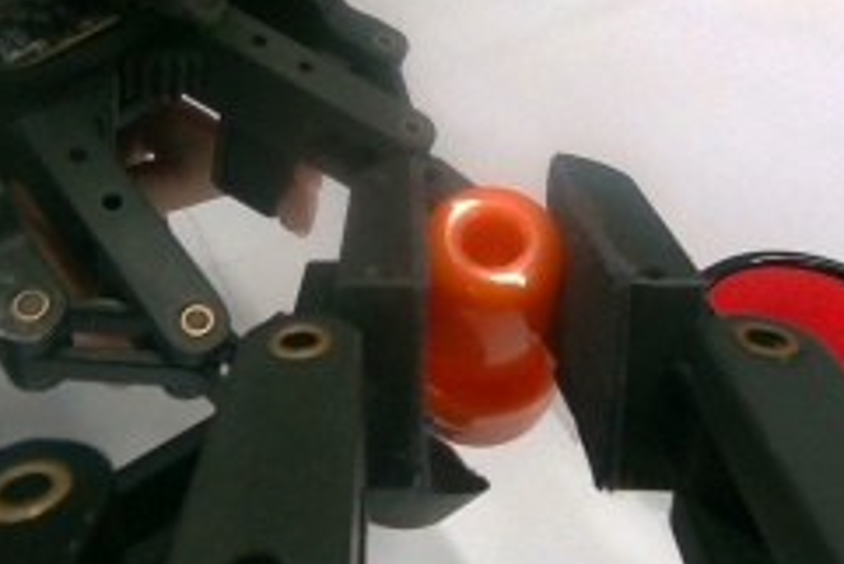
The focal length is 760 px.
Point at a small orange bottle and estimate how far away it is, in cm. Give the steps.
Location: (488, 229)
Edge pixels: (495, 190), (495, 443)
Apparent span = 443 - 190 = 253 px
Physical span ≈ 3.2 cm
Distance = focal length * physical span / apparent span = 760 * 3.2 / 253 = 9.6 cm
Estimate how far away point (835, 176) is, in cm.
28.7
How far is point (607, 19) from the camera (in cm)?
42.4
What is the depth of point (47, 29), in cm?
11.9
